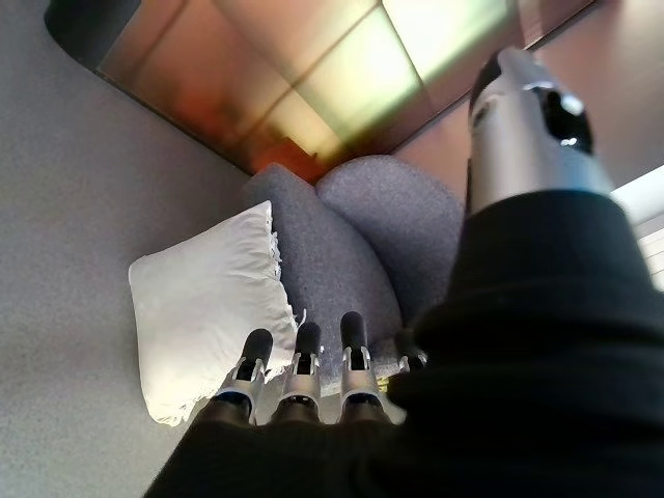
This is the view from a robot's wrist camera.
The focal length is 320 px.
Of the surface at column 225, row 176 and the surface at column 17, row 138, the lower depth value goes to the surface at column 17, row 138.
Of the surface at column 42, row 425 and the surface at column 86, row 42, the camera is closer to the surface at column 42, row 425.
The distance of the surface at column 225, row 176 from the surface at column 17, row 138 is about 69.1cm.
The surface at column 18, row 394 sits 56.1cm from the camera.
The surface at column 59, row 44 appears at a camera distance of 100.8cm.
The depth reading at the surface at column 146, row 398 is 69.0cm.
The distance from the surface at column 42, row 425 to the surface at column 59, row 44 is 113.3cm.
